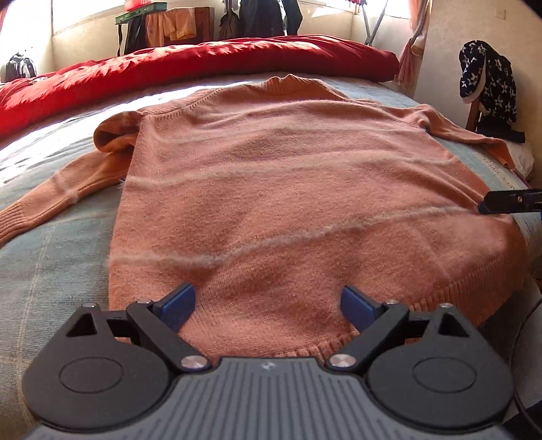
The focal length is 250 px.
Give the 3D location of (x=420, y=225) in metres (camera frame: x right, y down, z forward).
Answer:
(0.134, -0.003, 0.193)

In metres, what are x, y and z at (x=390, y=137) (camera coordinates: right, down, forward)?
(0.181, -0.136, 0.323)

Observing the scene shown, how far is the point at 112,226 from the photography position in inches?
7.10

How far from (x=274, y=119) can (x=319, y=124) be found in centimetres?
6.3

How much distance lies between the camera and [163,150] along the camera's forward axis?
25.3 cm

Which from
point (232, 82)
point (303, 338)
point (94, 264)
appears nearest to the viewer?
point (303, 338)

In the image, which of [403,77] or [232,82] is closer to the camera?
[232,82]

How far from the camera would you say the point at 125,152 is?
0.26 metres

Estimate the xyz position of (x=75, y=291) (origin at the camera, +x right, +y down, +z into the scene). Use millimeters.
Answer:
(-138, 45, 135)

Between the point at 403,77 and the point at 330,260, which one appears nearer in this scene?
the point at 330,260

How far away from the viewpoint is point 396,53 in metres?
1.61

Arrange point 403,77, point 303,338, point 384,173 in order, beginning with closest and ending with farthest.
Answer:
point 303,338
point 384,173
point 403,77

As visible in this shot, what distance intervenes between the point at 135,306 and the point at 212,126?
28.0 cm

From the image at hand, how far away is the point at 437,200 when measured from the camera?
0.22 m

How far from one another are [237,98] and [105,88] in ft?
1.53

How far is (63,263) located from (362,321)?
0.701ft

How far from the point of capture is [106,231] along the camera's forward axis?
17.6 centimetres

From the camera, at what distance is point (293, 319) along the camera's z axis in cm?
13.7

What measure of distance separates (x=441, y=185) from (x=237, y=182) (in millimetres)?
229

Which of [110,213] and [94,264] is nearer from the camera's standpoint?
[94,264]

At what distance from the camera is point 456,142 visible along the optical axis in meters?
0.42

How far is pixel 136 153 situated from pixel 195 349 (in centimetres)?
21.9

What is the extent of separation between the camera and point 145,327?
0.242 ft
